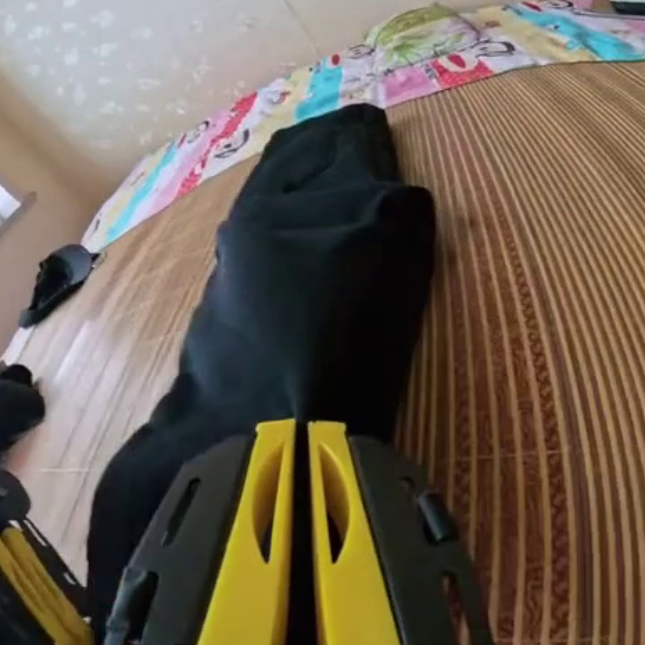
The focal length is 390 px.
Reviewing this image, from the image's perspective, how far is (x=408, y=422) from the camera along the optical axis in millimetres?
233

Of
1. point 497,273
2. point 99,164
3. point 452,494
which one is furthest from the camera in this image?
point 99,164

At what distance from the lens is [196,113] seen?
142.4 cm

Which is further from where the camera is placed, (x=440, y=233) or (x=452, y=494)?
(x=440, y=233)

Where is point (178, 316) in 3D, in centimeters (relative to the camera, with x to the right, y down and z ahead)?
(-18.1, -1.2, 47.5)

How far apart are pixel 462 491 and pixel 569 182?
314 mm

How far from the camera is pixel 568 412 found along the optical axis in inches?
7.53

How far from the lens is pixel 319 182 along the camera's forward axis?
46.6 centimetres

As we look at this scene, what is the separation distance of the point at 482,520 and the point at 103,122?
1.907m

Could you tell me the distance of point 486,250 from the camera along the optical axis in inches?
12.26

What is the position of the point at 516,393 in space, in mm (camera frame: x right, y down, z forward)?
(115, 36, 213)

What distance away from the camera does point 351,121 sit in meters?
0.549

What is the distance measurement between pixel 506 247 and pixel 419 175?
0.602 ft

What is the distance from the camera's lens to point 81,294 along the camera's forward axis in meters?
0.821

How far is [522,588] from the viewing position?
13.9 cm

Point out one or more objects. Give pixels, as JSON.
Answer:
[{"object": "pants", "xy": [316, 269]}, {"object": "patterned sheet", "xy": [463, 61]}]

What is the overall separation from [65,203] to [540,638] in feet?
6.930

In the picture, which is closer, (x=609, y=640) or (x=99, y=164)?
(x=609, y=640)
